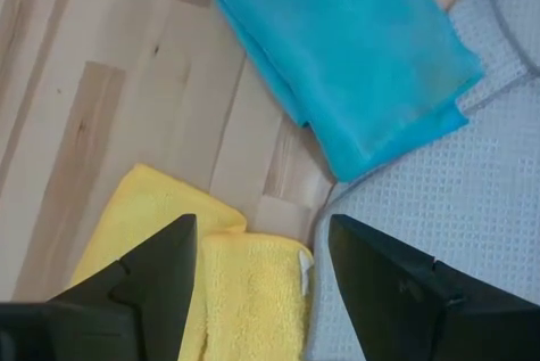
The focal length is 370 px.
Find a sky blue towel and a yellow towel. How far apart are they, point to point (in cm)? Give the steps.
Sky blue towel: pixel (367, 65), depth ≈ 30.8 cm
Yellow towel: pixel (256, 270), depth ≈ 29.6 cm
Difference across the image ≈ 19.2 cm
Depth difference = 30.8 − 29.6 = 1.2 cm
Straight-line distance = √(difference across the image² + depth difference²) = √(19.2² + 1.2²) = 19.2 cm
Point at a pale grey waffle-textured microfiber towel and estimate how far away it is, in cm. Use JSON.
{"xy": [481, 199], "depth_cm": 31.1}
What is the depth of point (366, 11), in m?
0.312
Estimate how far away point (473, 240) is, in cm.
30.8
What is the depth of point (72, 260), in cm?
30.5
